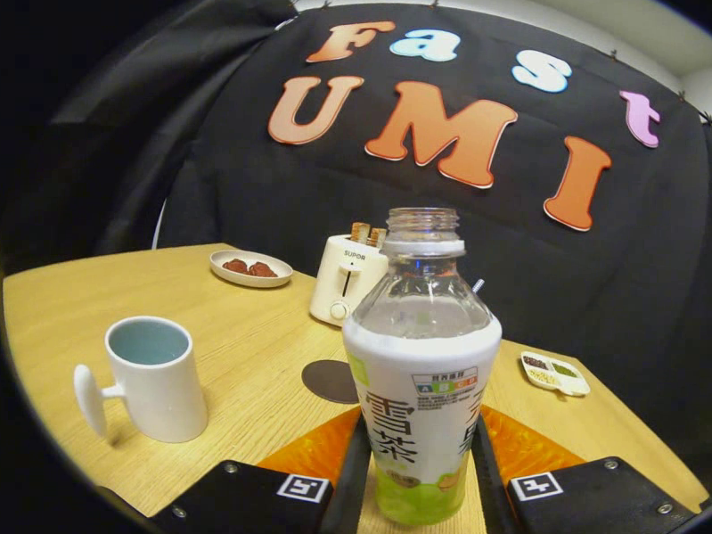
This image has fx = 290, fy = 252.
The distance between the lens and the wooden table at x=236, y=328 is 35 cm.
The z-distance from the camera to the white toaster at x=346, y=277 is 43 cm.
The Euclidean distance from the point at x=265, y=399 to the wooden table at x=236, y=328 measures 14 cm.
From the viewpoint of this photo, the small plate at x=250, y=268 is 57 cm away.
The little white tray at x=554, y=374 lies at roughly 39 cm from the camera.
The depth of the point at x=551, y=149 minus the depth of the point at x=265, y=399 comes out to 32 cm.
Between the point at x=480, y=372 and the point at x=412, y=151, the one that comes first in depth is the point at x=480, y=372.
